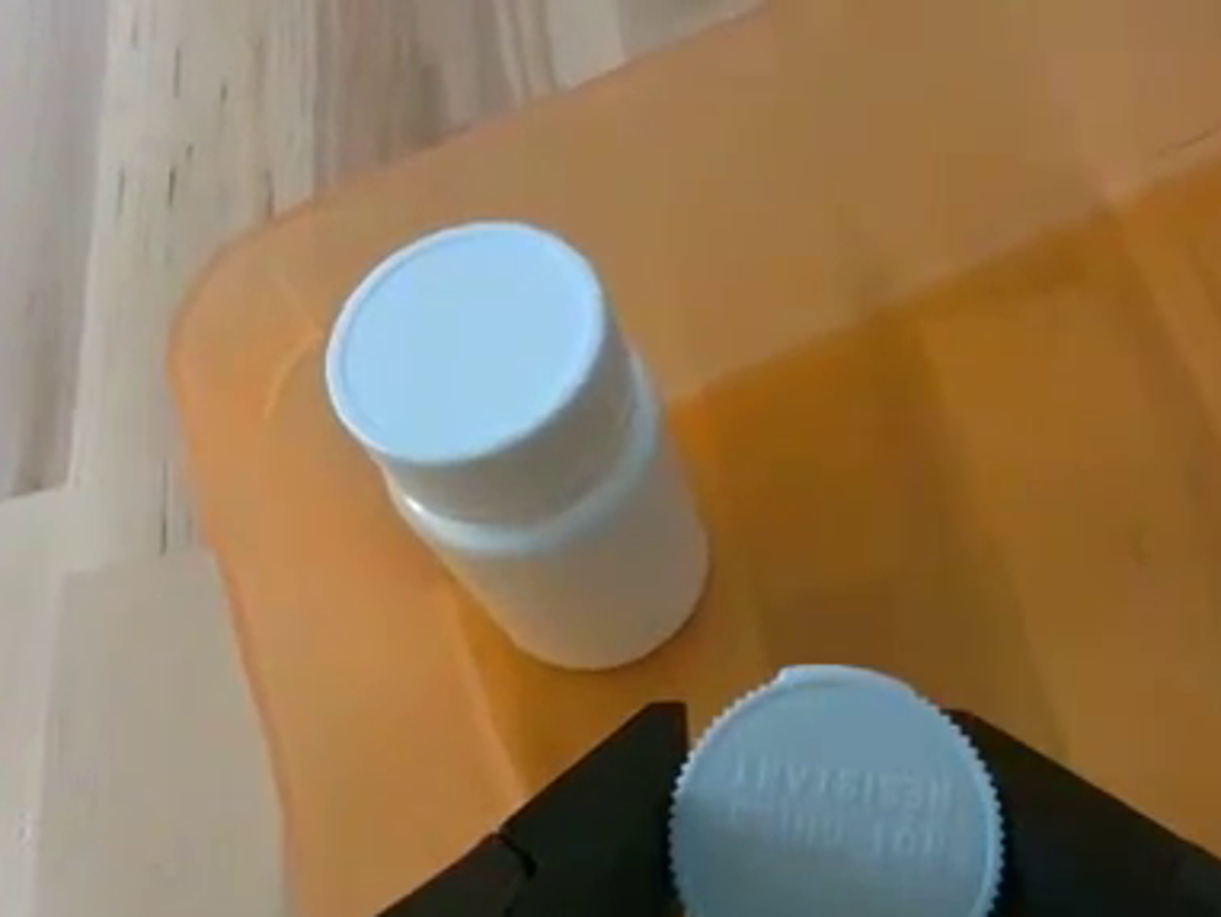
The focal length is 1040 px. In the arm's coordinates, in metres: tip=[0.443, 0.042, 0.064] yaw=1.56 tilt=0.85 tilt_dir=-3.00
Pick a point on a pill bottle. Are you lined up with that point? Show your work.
Pill bottle: at (839, 838)
Where the gripper would land, going straight down: (823, 765)
Gap right in the picture ≈ 0.002 m
Gap up in the picture ≈ -0.014 m
Picture right, in the arm's axes = (cos(yaw), sin(yaw)) = (cos(1.56), sin(1.56)) = (0.011, 1.000)
Picture up, in the arm's axes = (-sin(yaw), cos(yaw)) = (-1.000, 0.011)
Move = gap right × picture right + gap up × picture up = 0.002 × (0.011, 1.000) + (-0.014) × (-1.000, 0.011) = (0.014, 0.002) m
Goal = tip + move = (0.443, 0.042) + (0.014, 0.002) = (0.457, 0.044) m
Distance to move = √(0.014² + 0.002²) = 0.014 m
Lined up (within 0.02 m)? 0.014 < 0.02, so yes
